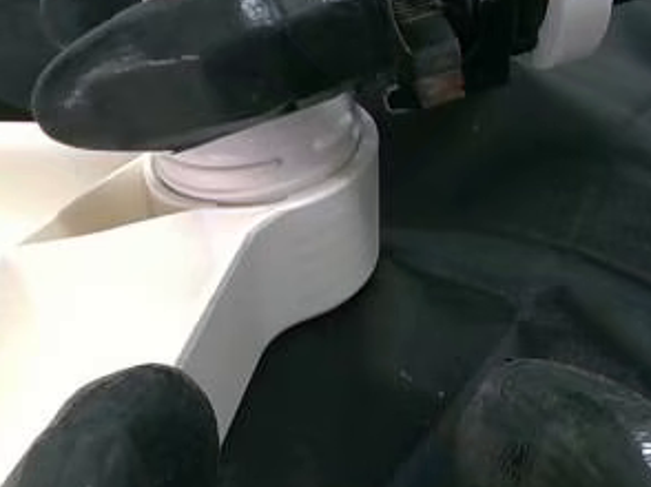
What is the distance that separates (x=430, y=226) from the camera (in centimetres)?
22.1

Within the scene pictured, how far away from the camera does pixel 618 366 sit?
0.18m

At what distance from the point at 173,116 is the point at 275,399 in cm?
6.4

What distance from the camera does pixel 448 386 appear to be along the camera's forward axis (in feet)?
0.60

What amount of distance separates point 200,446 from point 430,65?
0.322ft

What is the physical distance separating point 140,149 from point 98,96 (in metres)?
0.01

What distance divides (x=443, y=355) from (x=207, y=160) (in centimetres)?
6.4

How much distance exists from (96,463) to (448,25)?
11.7cm

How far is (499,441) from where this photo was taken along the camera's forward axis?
86mm

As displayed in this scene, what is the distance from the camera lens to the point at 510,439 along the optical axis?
8.4 centimetres

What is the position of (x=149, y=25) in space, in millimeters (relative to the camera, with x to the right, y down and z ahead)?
(-30, -36, 153)

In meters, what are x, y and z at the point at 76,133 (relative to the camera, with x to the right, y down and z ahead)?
(-0.045, -0.020, 0.164)

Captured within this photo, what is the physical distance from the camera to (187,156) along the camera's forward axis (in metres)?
0.18

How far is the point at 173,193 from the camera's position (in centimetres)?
18.7

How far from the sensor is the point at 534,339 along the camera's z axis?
18.8cm

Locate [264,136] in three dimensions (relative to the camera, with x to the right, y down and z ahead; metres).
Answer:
(-0.012, -0.020, 0.175)

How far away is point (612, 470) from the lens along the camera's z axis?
2.77 inches

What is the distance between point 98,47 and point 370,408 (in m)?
0.09
